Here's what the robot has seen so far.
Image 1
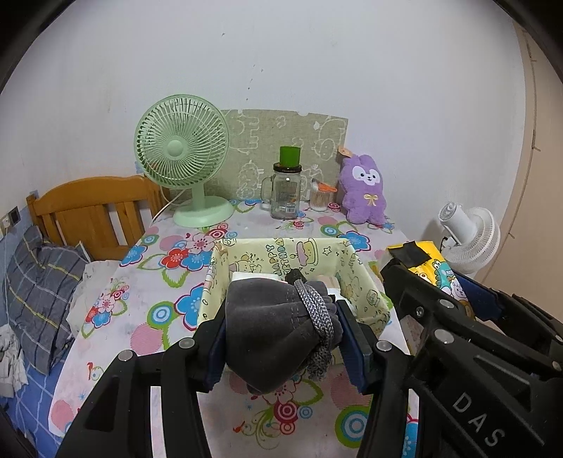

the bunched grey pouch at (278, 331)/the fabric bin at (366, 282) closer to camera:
the bunched grey pouch
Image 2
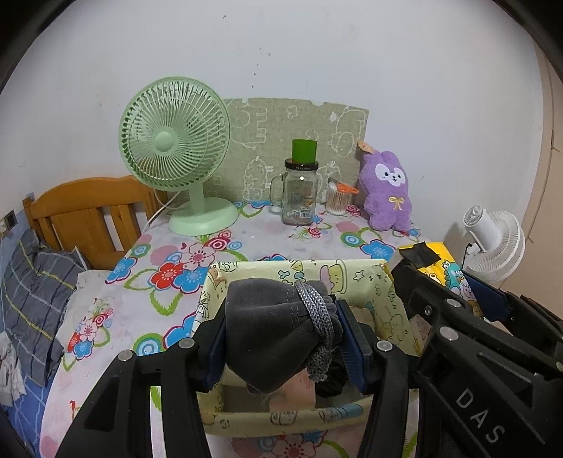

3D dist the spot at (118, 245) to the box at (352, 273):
817 mm
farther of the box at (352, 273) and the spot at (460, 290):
the box at (352, 273)
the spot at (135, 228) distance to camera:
603 mm
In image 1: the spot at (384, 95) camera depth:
508 mm
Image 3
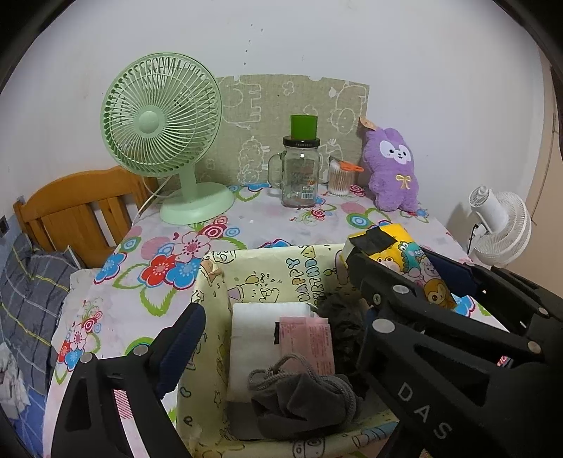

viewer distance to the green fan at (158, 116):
233 mm
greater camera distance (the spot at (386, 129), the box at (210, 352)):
the spot at (386, 129)
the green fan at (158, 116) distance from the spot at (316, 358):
350 mm
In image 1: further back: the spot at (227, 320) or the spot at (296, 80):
the spot at (296, 80)
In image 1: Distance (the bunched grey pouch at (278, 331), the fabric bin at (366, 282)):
194 mm
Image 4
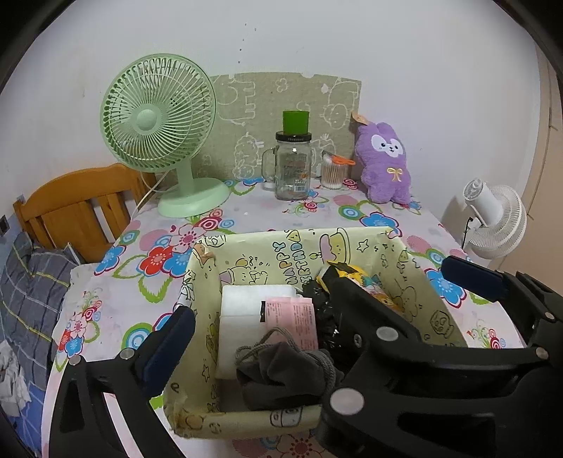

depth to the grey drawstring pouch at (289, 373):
94 mm
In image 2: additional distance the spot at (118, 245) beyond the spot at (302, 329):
559 mm
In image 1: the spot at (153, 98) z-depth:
458 mm
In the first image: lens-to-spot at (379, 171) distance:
595 mm
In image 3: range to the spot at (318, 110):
445 mm
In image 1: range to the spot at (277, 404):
201 mm
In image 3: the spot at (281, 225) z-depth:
395 mm
